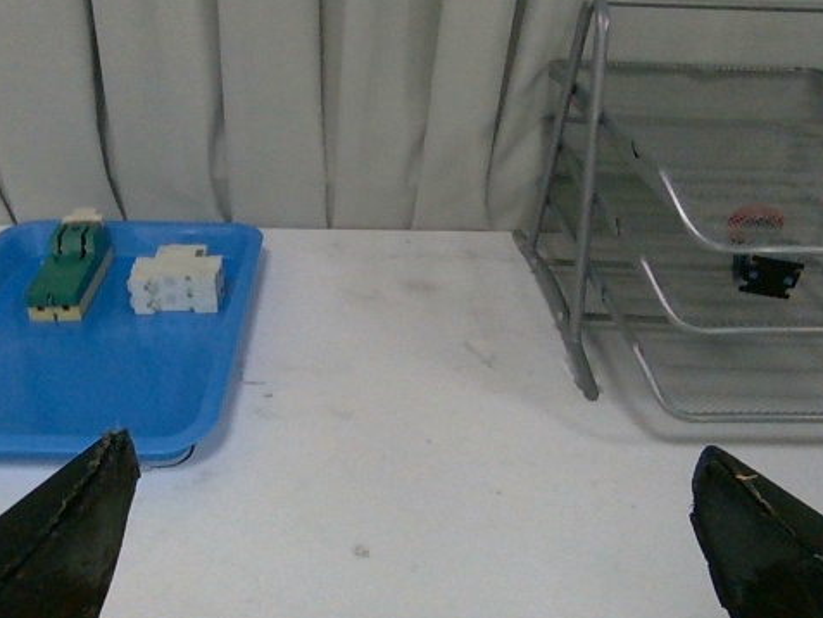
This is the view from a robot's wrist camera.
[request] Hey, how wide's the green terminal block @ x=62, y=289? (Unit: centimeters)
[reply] Roughly 5.2 cm
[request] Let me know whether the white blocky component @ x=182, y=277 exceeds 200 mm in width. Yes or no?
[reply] No
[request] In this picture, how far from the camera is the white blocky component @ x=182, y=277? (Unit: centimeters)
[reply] Roughly 59.3 cm
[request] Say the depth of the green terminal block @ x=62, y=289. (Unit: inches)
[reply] Roughly 23.3 in
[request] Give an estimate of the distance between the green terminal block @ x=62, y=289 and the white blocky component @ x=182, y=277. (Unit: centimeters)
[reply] Roughly 10.3 cm
